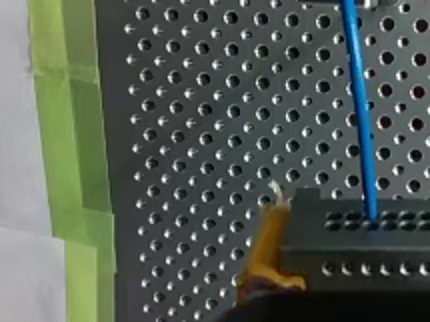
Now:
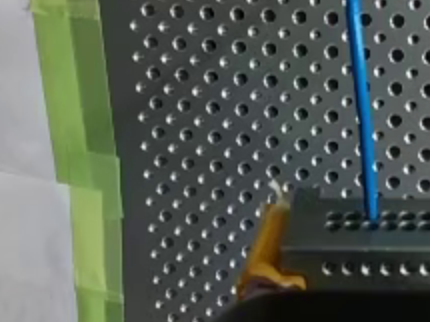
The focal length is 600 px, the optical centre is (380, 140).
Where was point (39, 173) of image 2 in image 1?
[34, 227]
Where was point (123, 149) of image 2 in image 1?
[118, 206]
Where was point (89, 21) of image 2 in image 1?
[88, 84]
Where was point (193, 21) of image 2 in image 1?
[189, 86]
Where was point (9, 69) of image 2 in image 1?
[8, 127]
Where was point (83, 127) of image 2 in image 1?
[79, 184]
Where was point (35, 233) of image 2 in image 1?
[28, 285]
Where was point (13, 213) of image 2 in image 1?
[7, 266]
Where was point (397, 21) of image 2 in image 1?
[384, 90]
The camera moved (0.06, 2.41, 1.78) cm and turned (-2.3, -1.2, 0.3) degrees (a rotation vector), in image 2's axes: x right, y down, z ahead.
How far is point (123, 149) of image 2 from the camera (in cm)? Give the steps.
Match in image 1: (118, 206)
Lens distortion: small
With the camera's turn undone = (118, 206) rotated by (2.3, 1.2, -0.3) degrees = (134, 183)
Parallax in y = 183 − 149 = 34 px
Pixels from centre = 183 − 140 = 43 px
Depth = (focal length × move down − pixels from centre × move ahead) / parallax = (600 × 2.41 − 43 × 1.78) / 34 = (1446 − 76.54) / 34 = 1369.46 / 34 = 40.3 cm
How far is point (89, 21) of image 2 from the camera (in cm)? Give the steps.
Match in image 1: (88, 84)
Lens distortion: small
With the camera's turn undone = (88, 84) rotated by (2.3, 1.2, -0.3) degrees = (102, 62)
Parallax in y = 62 − 21 = 41 px
Pixels from centre = 62 − 140 = -78 px
Depth = (focal length × move down − pixels from centre × move ahead) / parallax = (600 × 2.41 − (-78) × 1.78) / 41 = (1446 − (-138.84)) / 41 = 1584.84 / 41 = 38.7 cm
